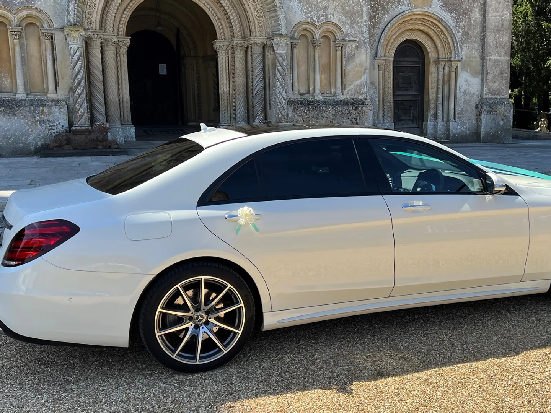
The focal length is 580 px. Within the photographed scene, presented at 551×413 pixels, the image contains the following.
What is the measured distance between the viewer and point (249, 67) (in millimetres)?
14708

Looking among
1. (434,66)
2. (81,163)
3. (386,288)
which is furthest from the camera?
(434,66)

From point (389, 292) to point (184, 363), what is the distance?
149cm

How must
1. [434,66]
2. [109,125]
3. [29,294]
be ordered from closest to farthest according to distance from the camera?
[29,294], [109,125], [434,66]

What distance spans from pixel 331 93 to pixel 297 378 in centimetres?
1196

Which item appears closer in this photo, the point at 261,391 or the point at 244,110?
the point at 261,391

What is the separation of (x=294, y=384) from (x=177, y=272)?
986 millimetres

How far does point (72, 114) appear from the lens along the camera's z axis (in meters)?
12.9

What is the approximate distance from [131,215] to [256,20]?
454 inches

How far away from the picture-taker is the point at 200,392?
3465 millimetres

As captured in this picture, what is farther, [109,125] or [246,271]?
[109,125]

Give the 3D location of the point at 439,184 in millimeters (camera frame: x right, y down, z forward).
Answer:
(1226, -162, 4313)

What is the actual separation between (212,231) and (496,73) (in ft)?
49.8

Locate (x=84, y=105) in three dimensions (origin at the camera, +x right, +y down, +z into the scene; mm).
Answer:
(-4078, -2165, 12733)

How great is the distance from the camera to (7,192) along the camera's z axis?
24.2 ft

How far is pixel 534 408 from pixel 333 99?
39.8ft

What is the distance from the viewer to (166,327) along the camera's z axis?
3.66 m

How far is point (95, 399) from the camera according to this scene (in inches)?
134

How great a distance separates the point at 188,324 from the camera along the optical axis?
12.1 ft

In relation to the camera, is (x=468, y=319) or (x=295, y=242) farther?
(x=468, y=319)

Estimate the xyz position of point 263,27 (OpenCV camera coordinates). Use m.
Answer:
(-0.29, -4.34, 14.18)

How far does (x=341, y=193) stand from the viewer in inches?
157

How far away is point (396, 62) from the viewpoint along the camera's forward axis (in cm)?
1633
